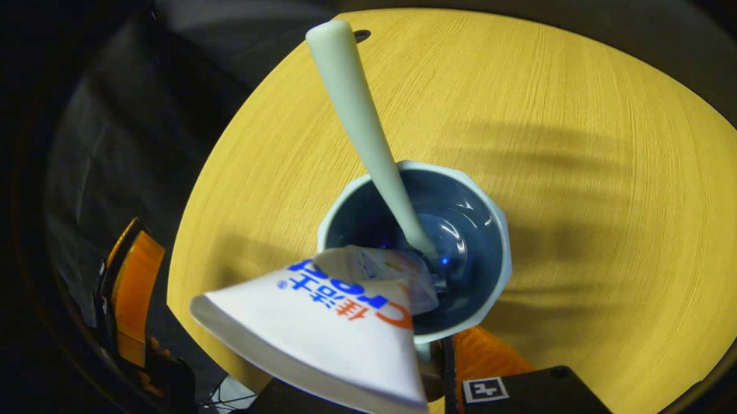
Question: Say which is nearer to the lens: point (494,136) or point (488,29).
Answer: Point (494,136).

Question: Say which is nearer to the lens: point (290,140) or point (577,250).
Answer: Point (577,250).

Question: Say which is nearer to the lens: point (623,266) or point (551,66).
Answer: Point (623,266).

